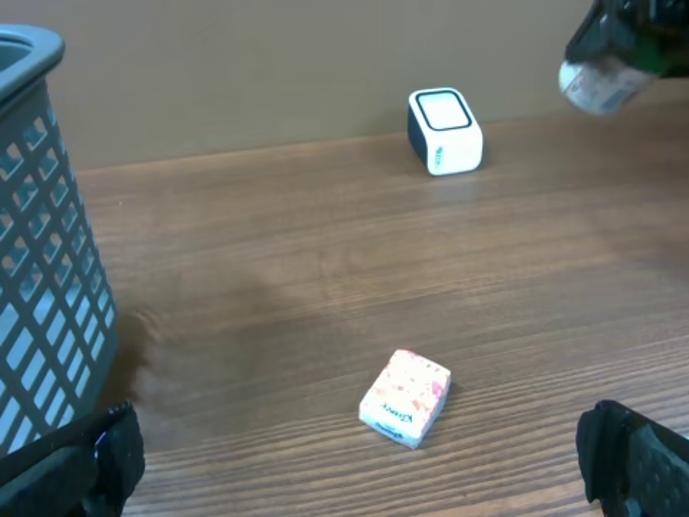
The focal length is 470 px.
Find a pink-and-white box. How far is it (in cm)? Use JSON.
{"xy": [402, 402], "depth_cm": 39.6}
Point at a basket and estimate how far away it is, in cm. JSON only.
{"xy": [10, 300], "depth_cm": 27.7}
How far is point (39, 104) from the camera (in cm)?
30.3
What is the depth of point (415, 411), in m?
0.389
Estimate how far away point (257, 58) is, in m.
0.683
